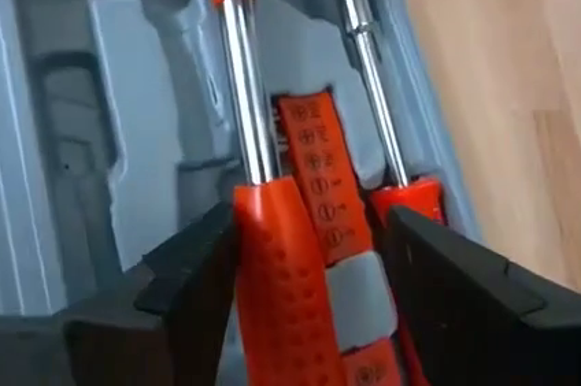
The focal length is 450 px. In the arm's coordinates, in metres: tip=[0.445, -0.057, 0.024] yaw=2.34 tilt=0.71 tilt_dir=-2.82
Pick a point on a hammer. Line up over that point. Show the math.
Hammer: pixel (240, 99)
Spot straight below the gripper: (313, 221)
Offset right in the picture ≈ -0.020 m
Offset up in the picture ≈ 0.029 m
Picture right, in the arm's axes = (cos(yaw), sin(yaw)) = (cos(2.34), sin(2.34)) = (-0.696, 0.718)
Picture up, in the arm's axes = (-sin(yaw), cos(yaw)) = (-0.718, -0.696)
Move = offset right * picture right + offset up * picture up = -0.020 * (-0.696, 0.718) + 0.029 * (-0.718, -0.696) = (-0.007, -0.035) m
New position = tip + move = (0.445, -0.057) + (-0.007, -0.035) = (0.438, -0.092) m
Length of the move = sqrt((-0.007)^2 + (-0.035)^2) = 0.036 m
Lined up already (within 0.02 m)? 0.036 >= 0.02, so no
